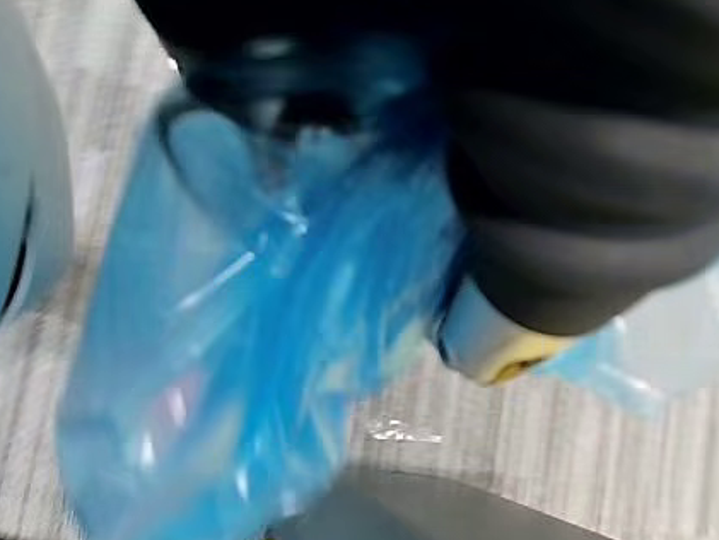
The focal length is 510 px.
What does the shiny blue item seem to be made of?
It seems to be made of thin, see-through plastic.
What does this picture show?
A blurry close-up of a shiny, see-through blue plastic item next to a dark ribbed object, above a light surface with grey streaks.
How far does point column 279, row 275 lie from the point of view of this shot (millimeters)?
95mm
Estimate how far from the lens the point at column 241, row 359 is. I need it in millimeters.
98mm
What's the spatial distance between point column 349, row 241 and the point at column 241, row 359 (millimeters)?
30mm
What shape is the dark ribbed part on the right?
Rounded, narrowing towards its lower end
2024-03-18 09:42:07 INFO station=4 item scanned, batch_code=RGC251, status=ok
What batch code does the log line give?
RGC251
